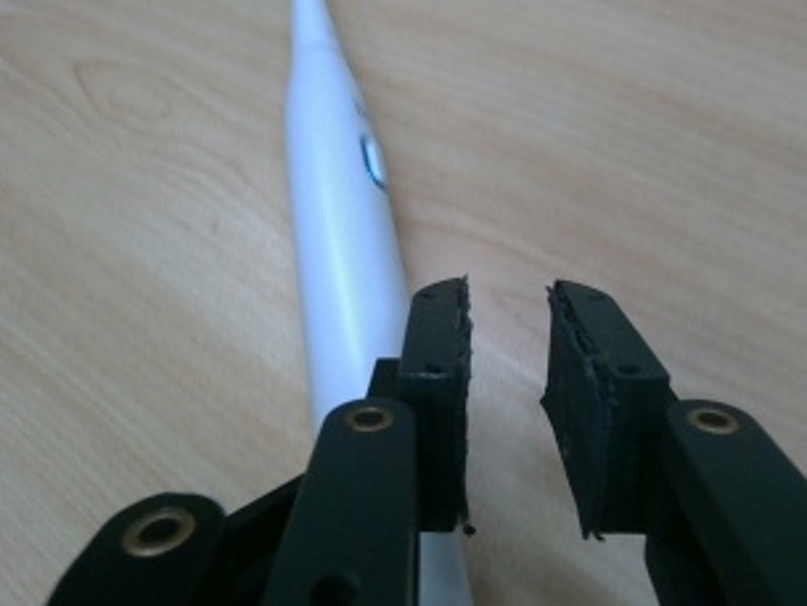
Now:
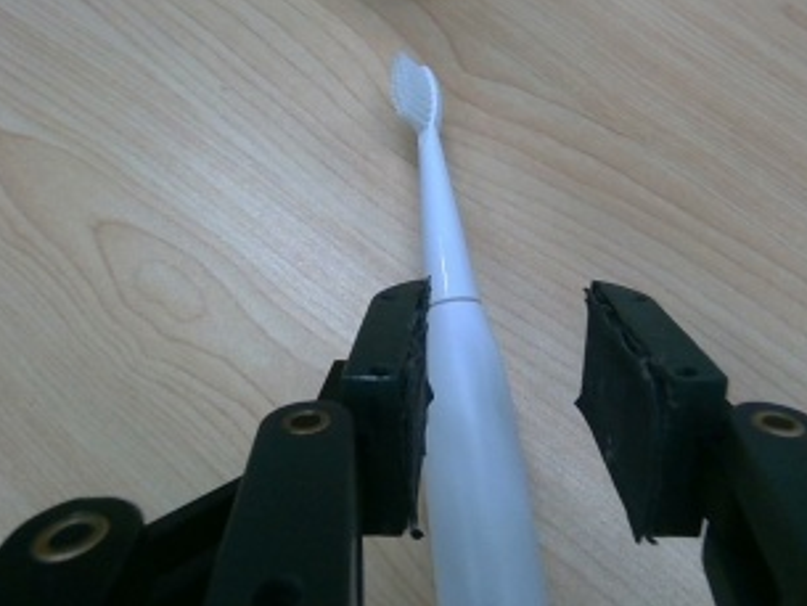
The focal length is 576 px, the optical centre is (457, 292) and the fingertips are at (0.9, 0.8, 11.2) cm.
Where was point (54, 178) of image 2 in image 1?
[39, 40]
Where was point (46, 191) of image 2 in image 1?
[33, 51]
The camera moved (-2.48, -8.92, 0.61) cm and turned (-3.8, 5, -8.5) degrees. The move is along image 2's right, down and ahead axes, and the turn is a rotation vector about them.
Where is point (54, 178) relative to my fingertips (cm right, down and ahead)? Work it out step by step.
In image 1: (39, 40)
Lens distortion: small
Without the rotation = (39, 40) rotated by (3.8, -5, 8.5) degrees = (-10, -97)
Disparity in y = -97 - 178 = -275 px
Pixels from centre = -97 - 292 = -389 px
Depth = (focal length * move down - pixels from centre * move ahead) / disparity = (576 * (-8.92) - (-389) * 0.61) / (-275) = (-5137.92 - (-237.29)) / (-275) = -4900.63 / (-275) = 17.8 cm
Right of the camera ~ -12.6 cm
Down from the camera ~ -3.6 cm
From the fingertips = (right, down, depth) - fingertips = (-12.6, -3.6, 17.8) - (0.9, 0.8, 11.2) = (-13.5, -4.4, 6.6) cm
Is that point where the fingertips would close? no
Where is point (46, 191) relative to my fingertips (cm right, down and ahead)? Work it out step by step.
In image 1: (33, 51)
Lens distortion: small
Without the rotation = (33, 51) rotated by (3.8, -5, 8.5) degrees = (-18, -86)
Disparity in y = -86 - 191 = -277 px
Pixels from centre = -86 - 292 = -378 px
Depth = (focal length * move down - pixels from centre * move ahead) / disparity = (576 * (-8.92) - (-378) * 0.61) / (-277) = (-5137.92 - (-230.58)) / (-277) = -4907.34 / (-277) = 17.7 cm
Right of the camera ~ -12.8 cm
Down from the camera ~ -3.1 cm
From the fingertips = (right, down, depth) - fingertips = (-12.8, -3.1, 17.7) - (0.9, 0.8, 11.2) = (-13.7, -3.9, 6.5) cm
Is that point where the fingertips would close? no
